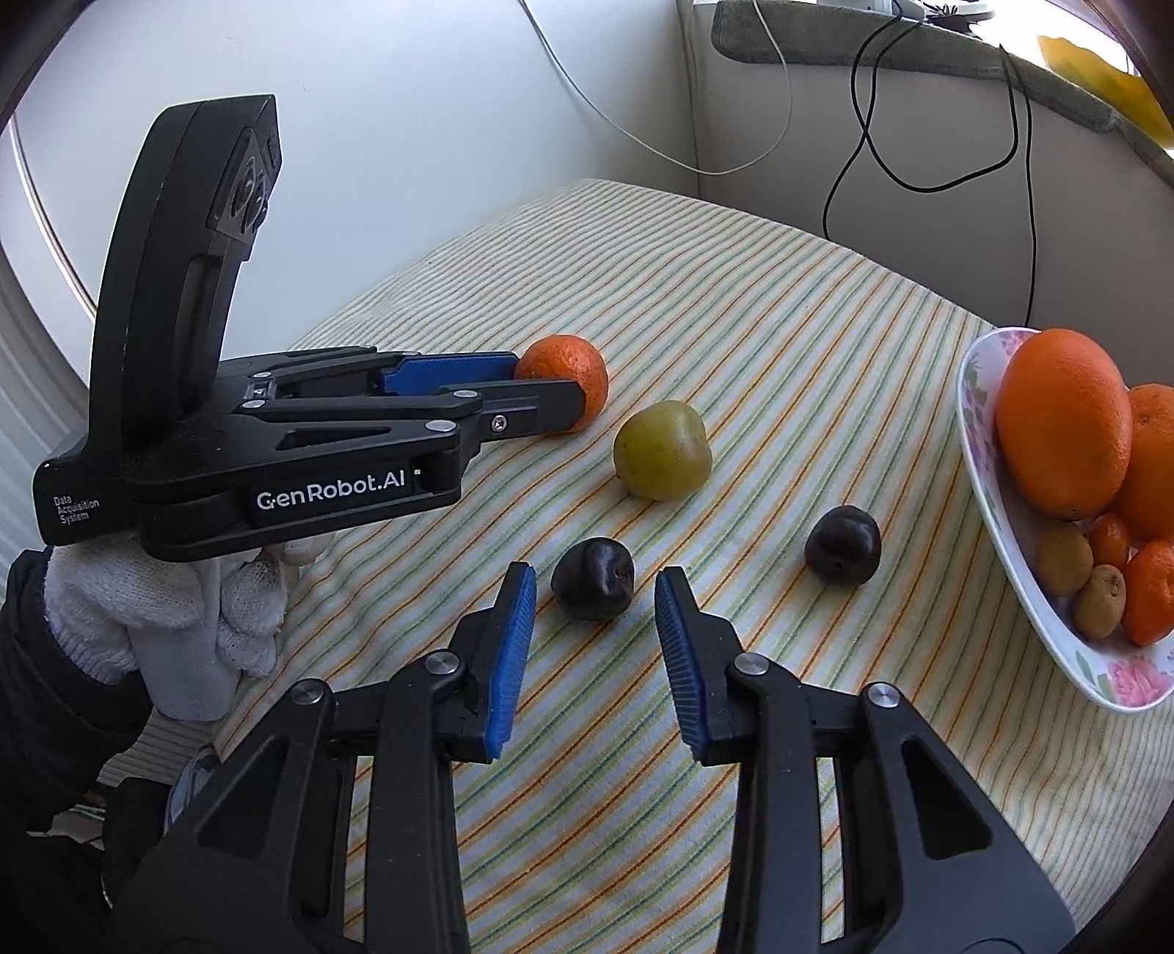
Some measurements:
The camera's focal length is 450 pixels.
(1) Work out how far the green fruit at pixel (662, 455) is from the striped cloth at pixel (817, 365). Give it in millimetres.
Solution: 98 mm
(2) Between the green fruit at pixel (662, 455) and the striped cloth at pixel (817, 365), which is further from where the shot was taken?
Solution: The striped cloth
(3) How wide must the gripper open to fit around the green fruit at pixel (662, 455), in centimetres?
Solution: 3.1 cm
